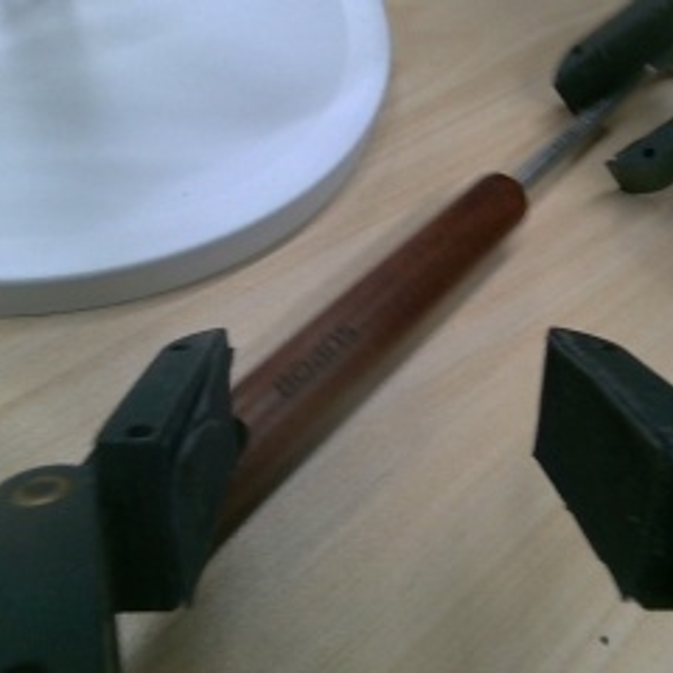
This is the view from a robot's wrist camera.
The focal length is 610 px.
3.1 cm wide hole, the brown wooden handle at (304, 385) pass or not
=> Yes
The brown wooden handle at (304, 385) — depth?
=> Approximately 12.3 cm
